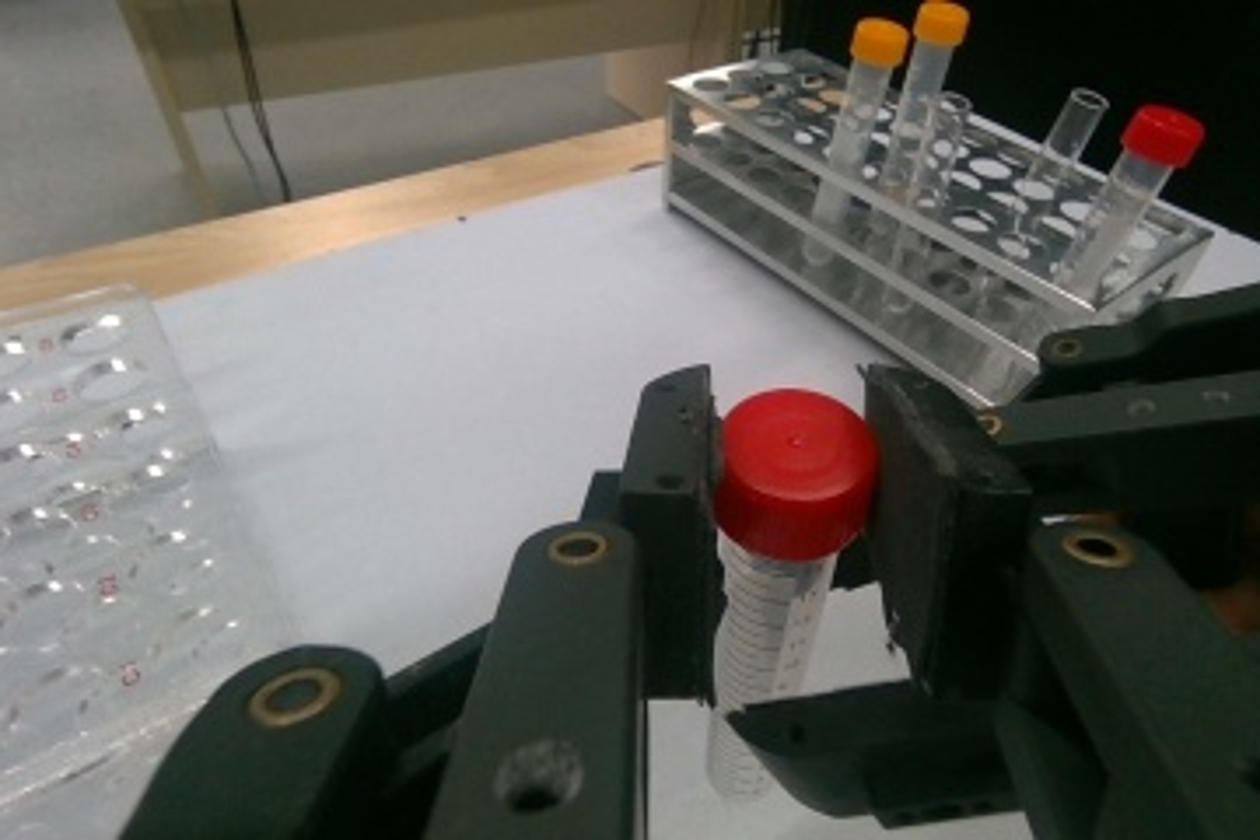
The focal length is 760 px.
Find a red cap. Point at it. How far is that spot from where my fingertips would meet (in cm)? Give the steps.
Where the fingertips would meet: pixel (777, 433), depth: about 11.2 cm
Red cap: pixel (796, 488), depth: about 7.9 cm
Ahead = object depth - fingertip depth = 7.9 - 11.2 = -3.3 cm
Right of the fingertips: about -0.1 cm
Down from the fingertips: about 0.5 cm
Straight-line distance = sqrt(ahead^2 + right^2 + down^2) = sqrt((-3.3)^2 + (-0.1)^2 + 0.5^2) = 3.3 cm
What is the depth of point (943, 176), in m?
0.327
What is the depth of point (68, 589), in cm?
16.0
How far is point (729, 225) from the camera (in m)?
0.402
